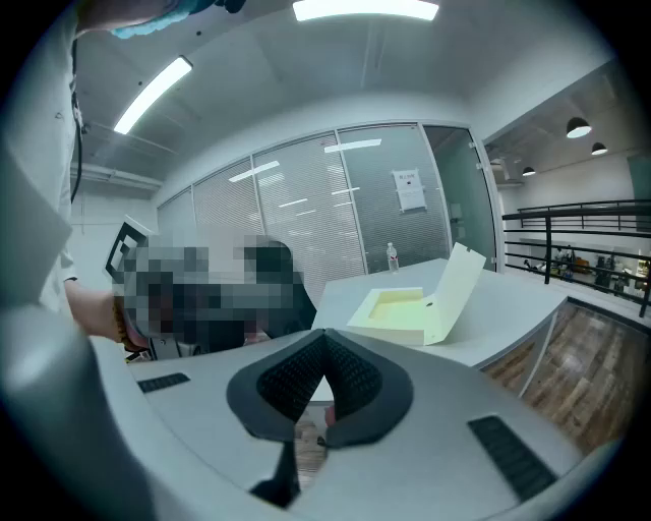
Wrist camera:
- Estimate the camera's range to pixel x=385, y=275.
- 1.080 metres from the camera.
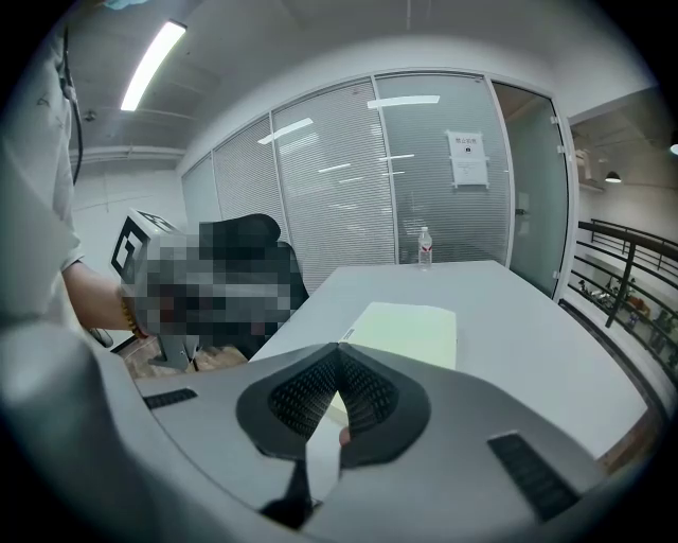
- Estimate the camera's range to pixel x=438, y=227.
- 1.215 metres from the camera.
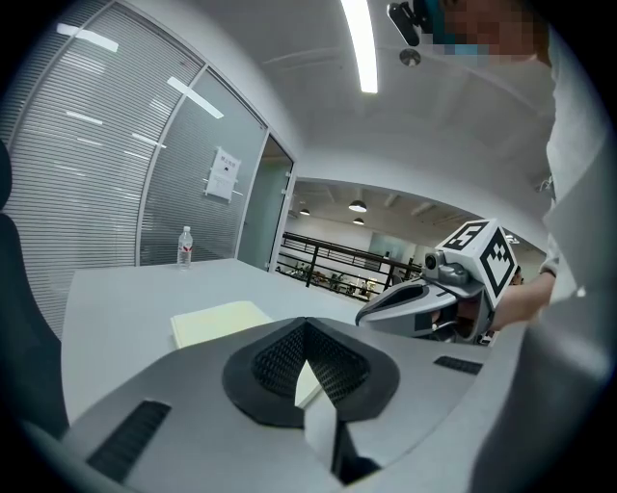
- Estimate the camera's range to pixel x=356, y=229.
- 4.743 metres from the camera.
